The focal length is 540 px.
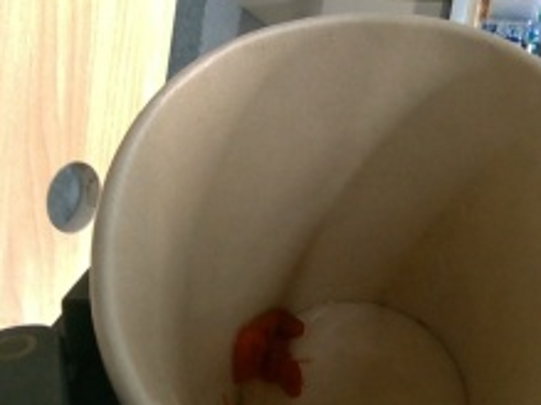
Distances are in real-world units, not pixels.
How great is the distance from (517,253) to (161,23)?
0.39 meters

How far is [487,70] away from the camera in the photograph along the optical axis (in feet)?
0.29

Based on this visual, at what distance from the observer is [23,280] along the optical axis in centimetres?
34.8

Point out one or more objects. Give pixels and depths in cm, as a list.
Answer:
- cup [475,216]: 11.2 cm

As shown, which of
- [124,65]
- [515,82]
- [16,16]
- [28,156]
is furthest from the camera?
[124,65]

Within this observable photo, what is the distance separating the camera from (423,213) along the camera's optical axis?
12.7 centimetres

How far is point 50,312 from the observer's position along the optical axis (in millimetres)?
374

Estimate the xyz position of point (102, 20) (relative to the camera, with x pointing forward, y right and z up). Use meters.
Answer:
(0.370, -0.113, 0.123)

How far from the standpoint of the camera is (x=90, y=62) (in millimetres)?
368

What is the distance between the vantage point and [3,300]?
0.34 m

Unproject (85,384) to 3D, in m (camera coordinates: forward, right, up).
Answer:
(0.074, -0.025, -0.025)

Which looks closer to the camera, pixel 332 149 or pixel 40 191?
pixel 332 149

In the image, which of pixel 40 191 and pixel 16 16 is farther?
pixel 40 191

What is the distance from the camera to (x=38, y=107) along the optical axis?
1.101 feet

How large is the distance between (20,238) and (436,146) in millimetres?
300

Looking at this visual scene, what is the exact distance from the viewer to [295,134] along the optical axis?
0.348ft

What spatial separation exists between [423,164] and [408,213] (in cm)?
1.8

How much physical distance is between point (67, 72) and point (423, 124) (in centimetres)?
30.0
